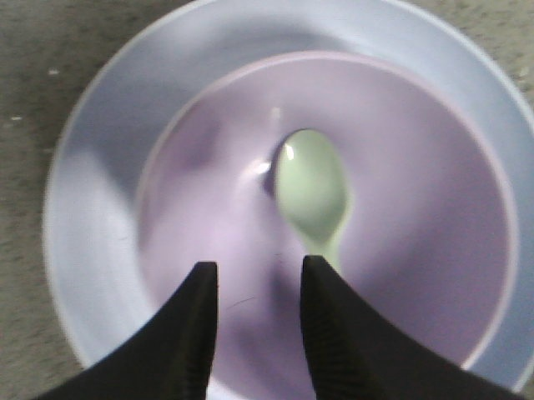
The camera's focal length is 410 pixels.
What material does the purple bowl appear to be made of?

The purple bowl appears to be made of plastic.

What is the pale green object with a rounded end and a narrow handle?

A spoon

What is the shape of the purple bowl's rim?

Round, roughly circular

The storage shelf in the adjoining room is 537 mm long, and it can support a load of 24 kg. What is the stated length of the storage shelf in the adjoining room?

The storage shelf is stated to be 537 mm long.

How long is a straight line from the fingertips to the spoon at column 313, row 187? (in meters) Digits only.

0.079

